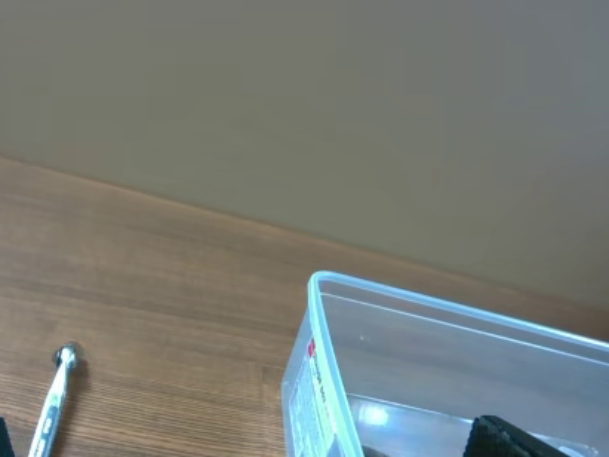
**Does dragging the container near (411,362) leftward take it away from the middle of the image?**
no

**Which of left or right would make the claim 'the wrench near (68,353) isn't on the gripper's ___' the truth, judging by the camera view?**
right

